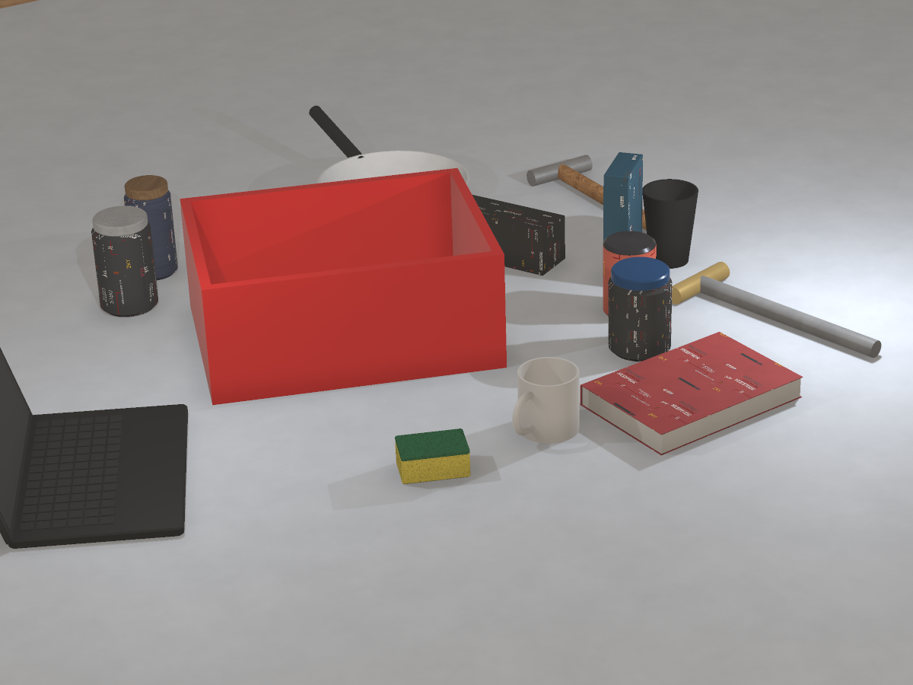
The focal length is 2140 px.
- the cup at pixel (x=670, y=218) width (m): 0.07
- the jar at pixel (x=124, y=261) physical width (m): 0.08
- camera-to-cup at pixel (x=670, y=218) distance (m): 3.11
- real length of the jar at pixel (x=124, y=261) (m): 0.16
